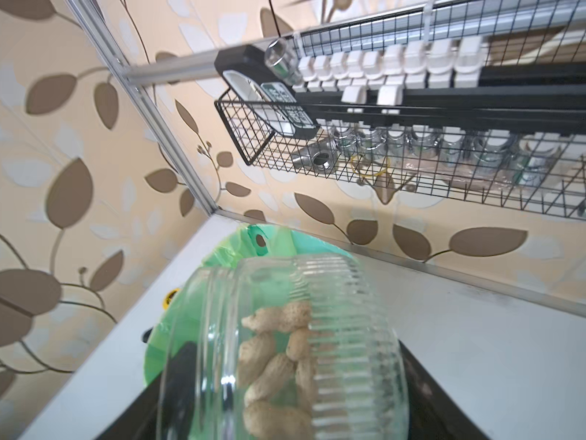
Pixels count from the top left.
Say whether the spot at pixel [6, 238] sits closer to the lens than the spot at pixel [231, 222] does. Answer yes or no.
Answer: Yes
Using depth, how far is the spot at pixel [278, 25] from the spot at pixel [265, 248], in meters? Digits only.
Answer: 0.299
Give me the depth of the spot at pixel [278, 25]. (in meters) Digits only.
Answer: 0.346
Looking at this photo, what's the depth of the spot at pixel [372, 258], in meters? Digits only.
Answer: 0.568
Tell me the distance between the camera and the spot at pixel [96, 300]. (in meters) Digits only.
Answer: 0.631
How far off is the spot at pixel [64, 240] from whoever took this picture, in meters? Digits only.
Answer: 0.555
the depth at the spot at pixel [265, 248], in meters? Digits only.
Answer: 0.367
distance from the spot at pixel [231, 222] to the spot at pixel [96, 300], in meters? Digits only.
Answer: 0.400
